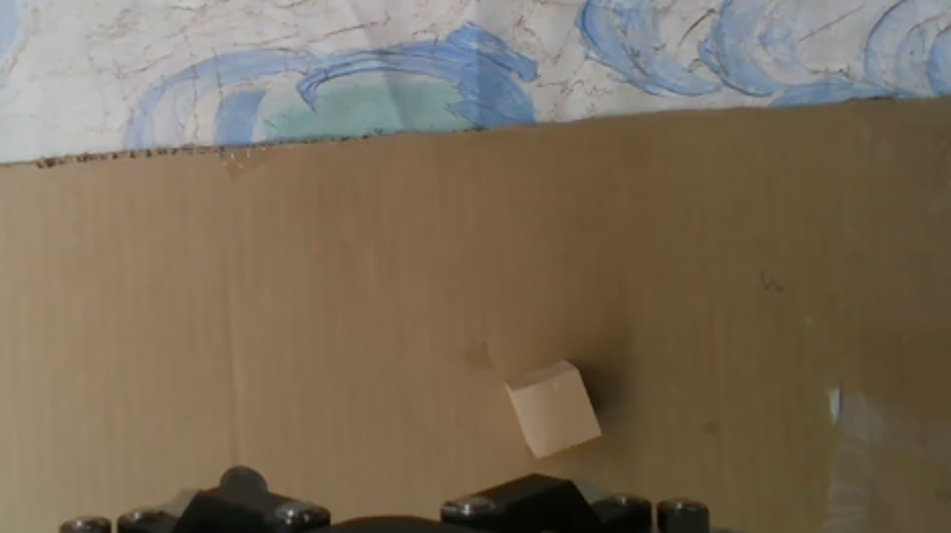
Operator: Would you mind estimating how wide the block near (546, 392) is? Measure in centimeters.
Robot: approx. 3.0 centimeters
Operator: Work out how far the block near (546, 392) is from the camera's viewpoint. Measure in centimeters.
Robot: approx. 39.1 centimeters
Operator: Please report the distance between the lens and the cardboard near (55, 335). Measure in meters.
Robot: approx. 0.417 meters
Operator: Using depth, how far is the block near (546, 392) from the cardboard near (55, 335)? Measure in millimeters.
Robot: approx. 221 millimeters
